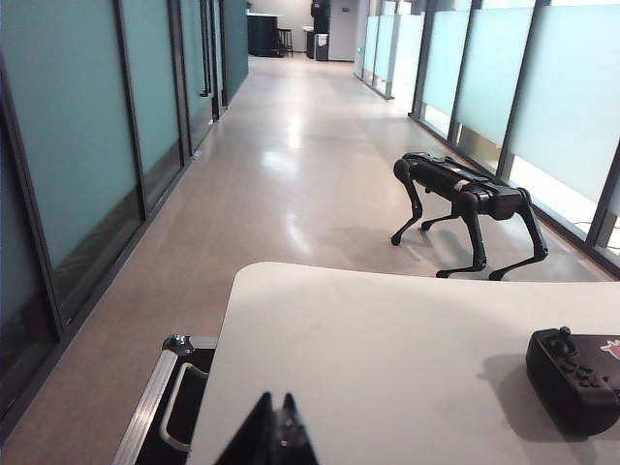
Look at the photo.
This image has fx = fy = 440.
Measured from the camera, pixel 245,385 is 1.3 feet away.
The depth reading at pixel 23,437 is 3.7 feet.
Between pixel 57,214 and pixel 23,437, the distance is 2.1 feet.
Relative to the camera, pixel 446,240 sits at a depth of 7.6 feet.
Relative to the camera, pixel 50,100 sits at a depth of 4.4 feet.
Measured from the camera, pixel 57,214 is 4.6 feet away.
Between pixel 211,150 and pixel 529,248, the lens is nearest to pixel 529,248.
